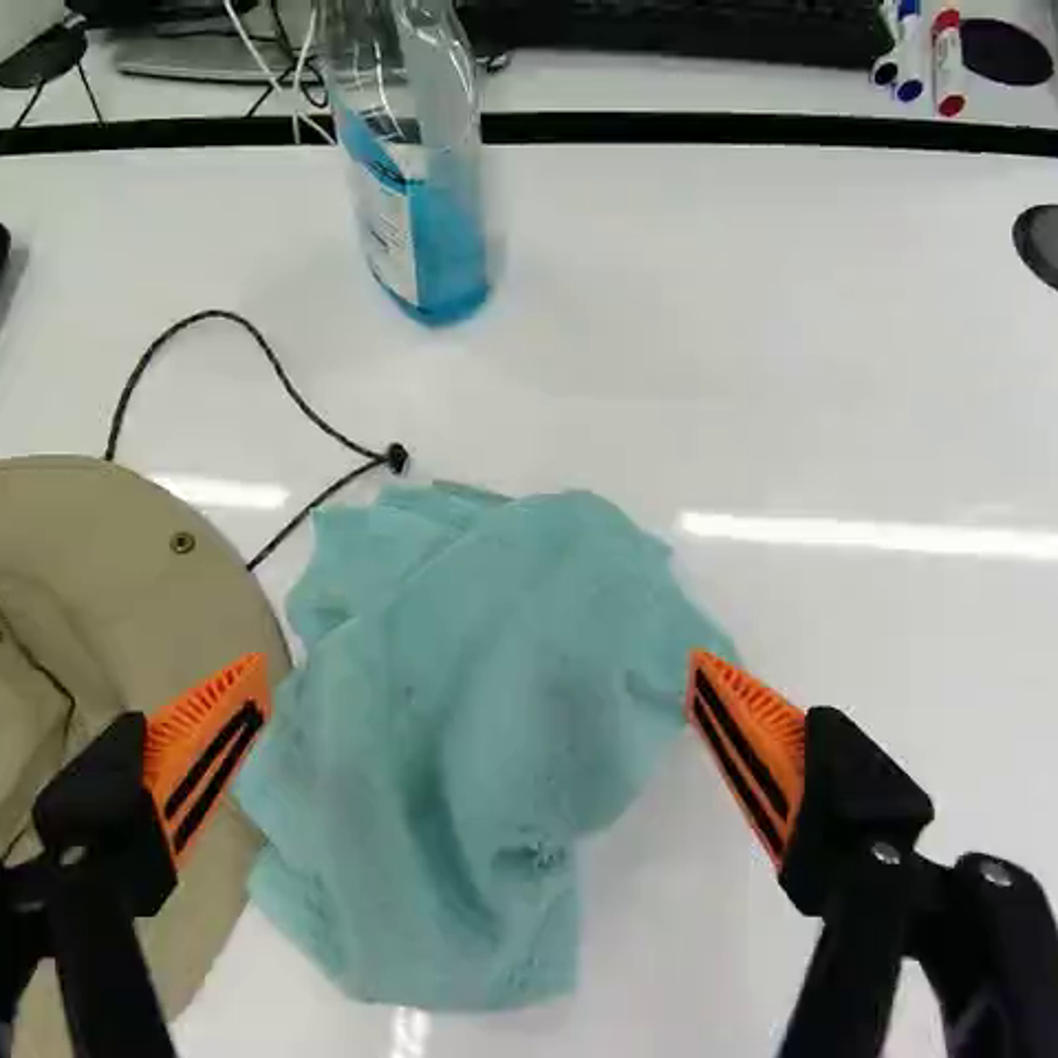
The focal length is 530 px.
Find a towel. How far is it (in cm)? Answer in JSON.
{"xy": [455, 726], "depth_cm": 21.3}
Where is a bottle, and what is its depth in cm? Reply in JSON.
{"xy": [430, 157], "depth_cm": 24.0}
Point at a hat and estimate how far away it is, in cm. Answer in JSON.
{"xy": [186, 585], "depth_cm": 27.5}
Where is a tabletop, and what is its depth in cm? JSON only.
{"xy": [937, 331], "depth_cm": 32.7}
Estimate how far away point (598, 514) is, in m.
0.262
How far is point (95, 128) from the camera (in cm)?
39.0
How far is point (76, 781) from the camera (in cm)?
10.8
